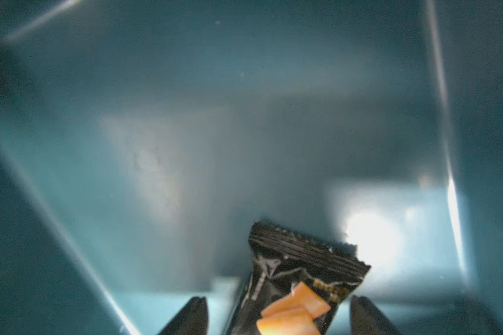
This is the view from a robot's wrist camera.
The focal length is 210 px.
am i left of the black cookie packet -> Yes.
Estimate the camera's range to the black cookie packet. In centimeters, please. Number only. -> 9.5
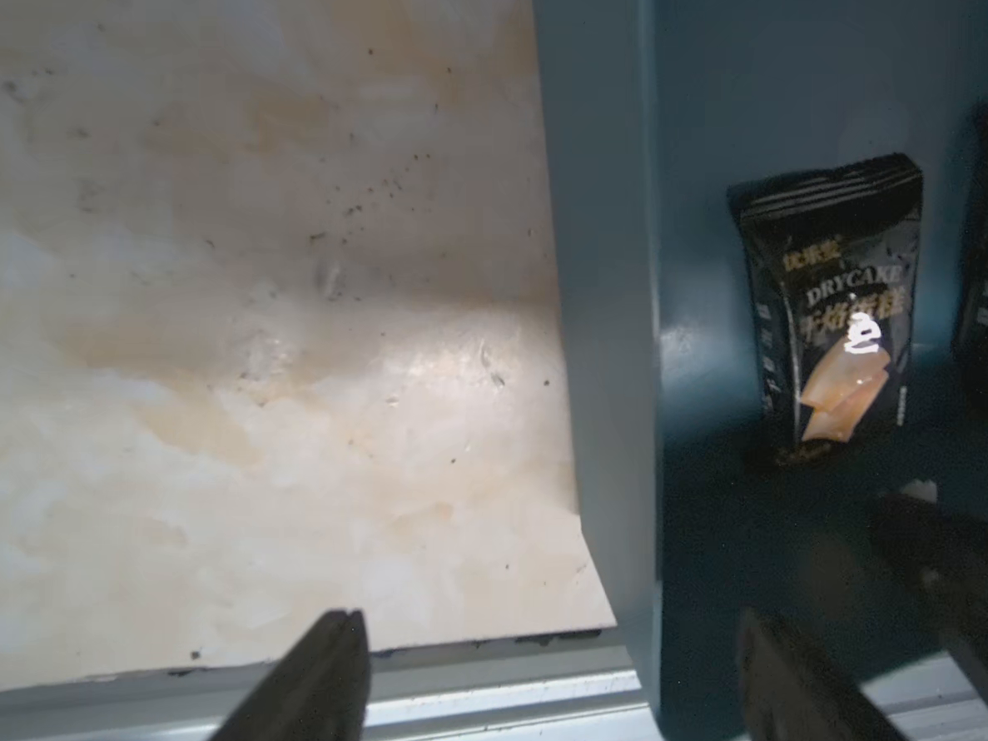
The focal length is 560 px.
am i left of the black cookie packet at column 826, row 223 -> Yes.
Estimate the camera's range to the black cookie packet at column 826, row 223. In centimeters, please. Number only. -> 14.4
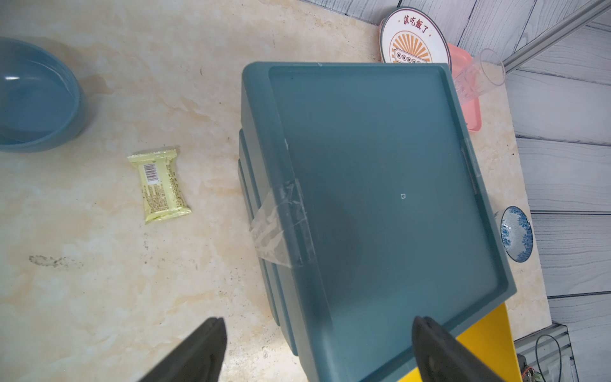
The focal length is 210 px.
am i left of the barcode-up packet -> No.
Estimate the camera's range to the barcode-up packet. In centimeters, please. Number only. -> 28.4
